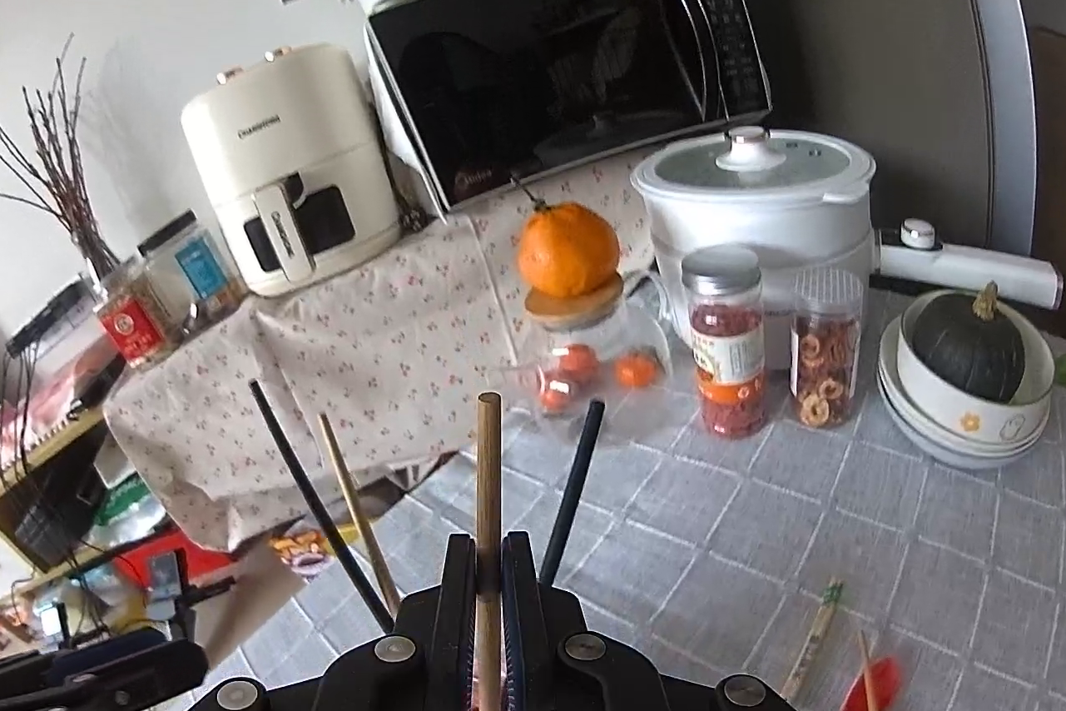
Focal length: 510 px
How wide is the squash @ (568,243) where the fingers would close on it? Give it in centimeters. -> It's about 7.6 cm across.
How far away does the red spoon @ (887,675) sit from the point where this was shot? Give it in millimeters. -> Roughly 201 mm from the viewpoint.
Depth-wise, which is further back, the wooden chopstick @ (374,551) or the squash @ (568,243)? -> The squash is the more distant one.
